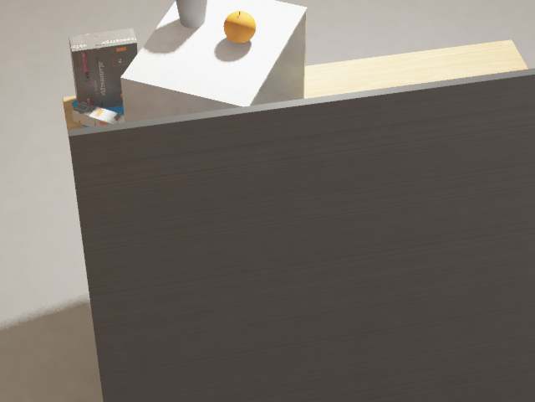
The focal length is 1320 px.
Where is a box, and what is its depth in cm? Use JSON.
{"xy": [101, 65], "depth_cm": 339.0}
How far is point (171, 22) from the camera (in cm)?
325.2
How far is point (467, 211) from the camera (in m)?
3.038
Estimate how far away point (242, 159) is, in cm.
278.1
